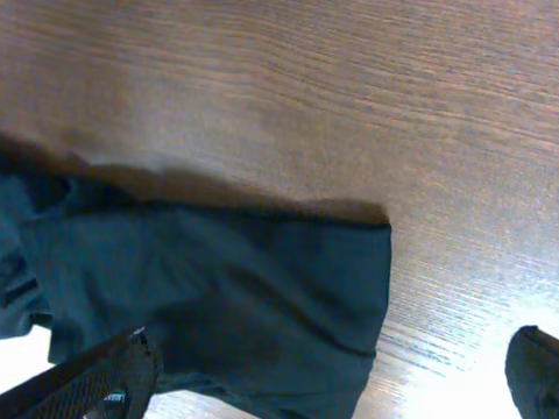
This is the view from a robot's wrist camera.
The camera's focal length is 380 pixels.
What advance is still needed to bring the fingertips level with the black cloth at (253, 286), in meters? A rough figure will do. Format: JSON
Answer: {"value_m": 0.15}
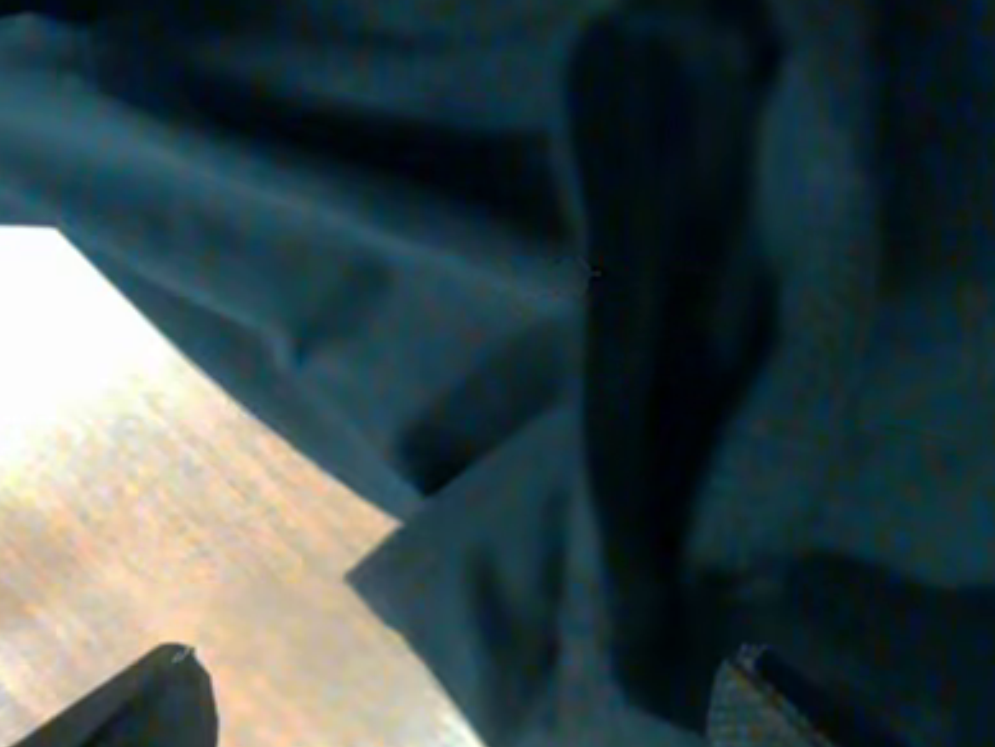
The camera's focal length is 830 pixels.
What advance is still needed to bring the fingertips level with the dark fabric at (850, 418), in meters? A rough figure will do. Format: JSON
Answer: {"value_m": 0.05}
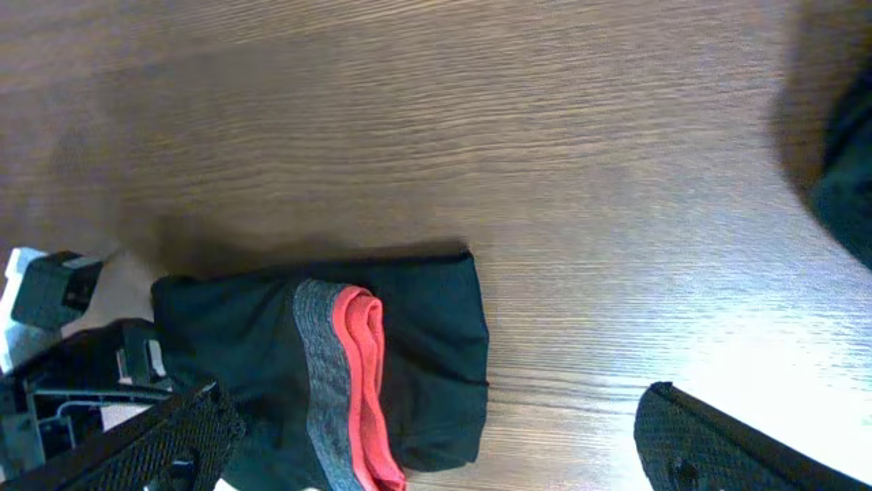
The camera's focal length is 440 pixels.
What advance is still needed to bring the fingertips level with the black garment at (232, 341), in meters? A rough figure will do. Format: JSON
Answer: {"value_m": 0.19}
